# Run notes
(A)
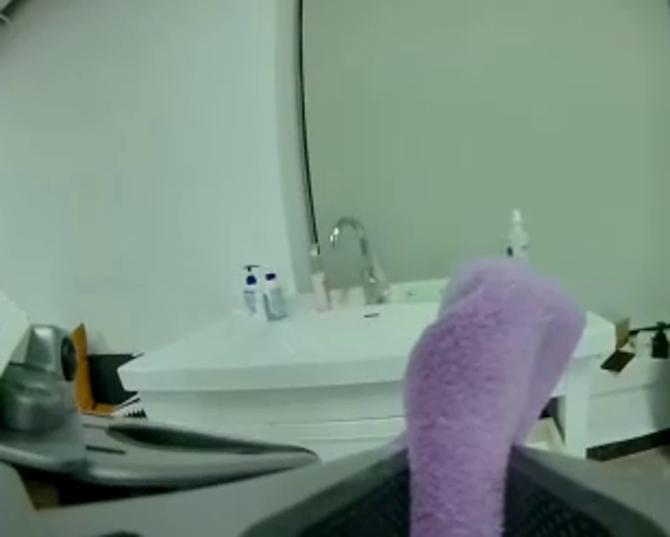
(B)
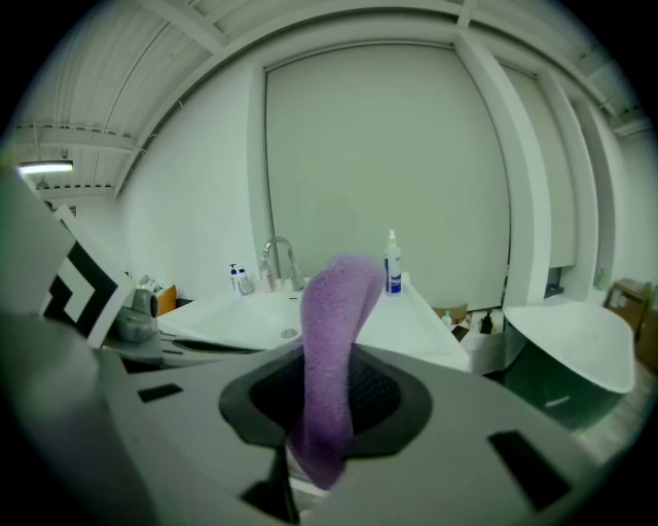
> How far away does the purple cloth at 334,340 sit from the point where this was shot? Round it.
8 centimetres
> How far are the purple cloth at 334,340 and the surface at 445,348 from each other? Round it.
28 centimetres
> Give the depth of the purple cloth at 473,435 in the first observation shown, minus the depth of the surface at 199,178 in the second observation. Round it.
-74 centimetres
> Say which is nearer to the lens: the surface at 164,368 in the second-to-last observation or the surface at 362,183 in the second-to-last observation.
the surface at 164,368 in the second-to-last observation
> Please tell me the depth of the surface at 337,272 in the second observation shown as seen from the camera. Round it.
10 centimetres
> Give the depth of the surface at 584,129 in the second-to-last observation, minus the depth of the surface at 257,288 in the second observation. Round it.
14 centimetres
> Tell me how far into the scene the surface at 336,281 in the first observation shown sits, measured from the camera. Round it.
125 centimetres
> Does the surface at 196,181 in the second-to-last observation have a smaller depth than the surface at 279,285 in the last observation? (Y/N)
N
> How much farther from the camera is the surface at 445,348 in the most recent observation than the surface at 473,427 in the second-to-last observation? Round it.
15 centimetres
